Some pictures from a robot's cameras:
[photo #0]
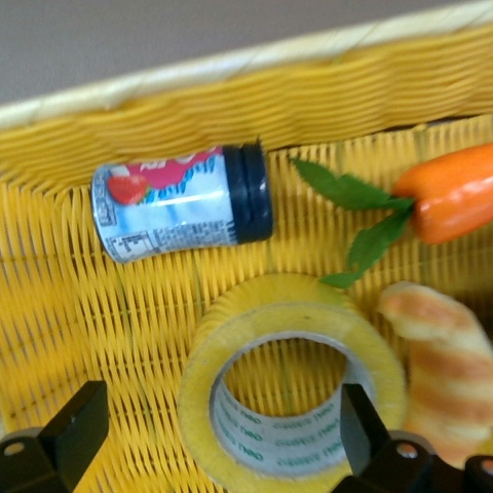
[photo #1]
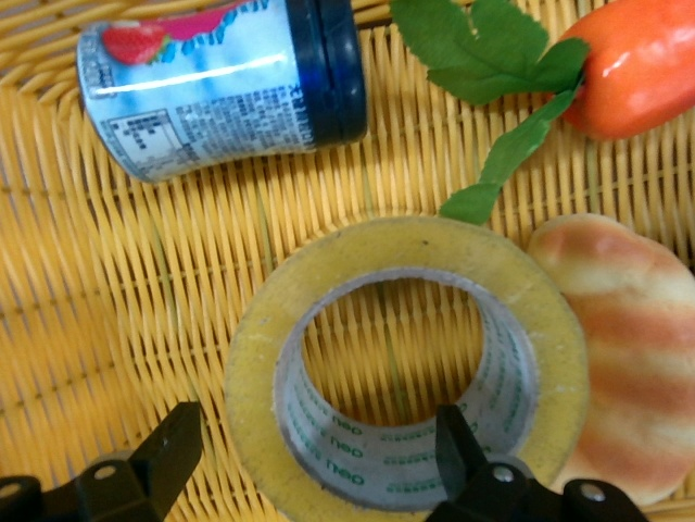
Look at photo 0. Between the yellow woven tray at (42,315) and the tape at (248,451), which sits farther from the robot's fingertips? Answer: yellow woven tray
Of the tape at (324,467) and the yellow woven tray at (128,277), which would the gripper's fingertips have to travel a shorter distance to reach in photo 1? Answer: tape
